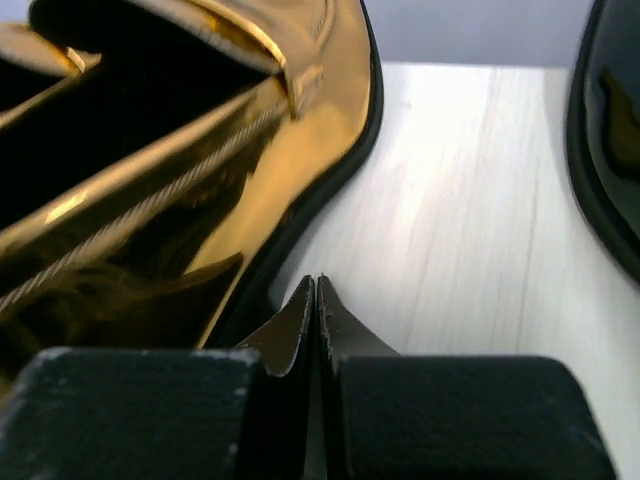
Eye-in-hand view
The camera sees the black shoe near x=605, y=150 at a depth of 5.5 in.
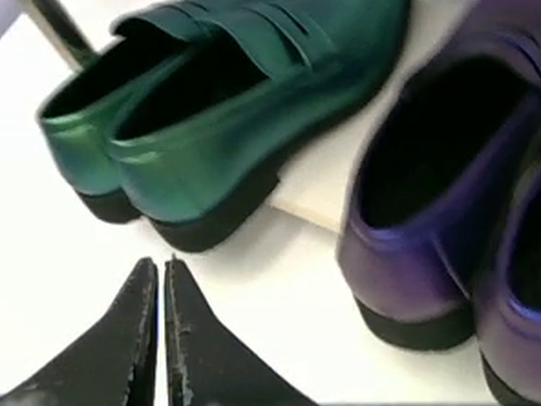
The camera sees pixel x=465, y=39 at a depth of 16.7 in.
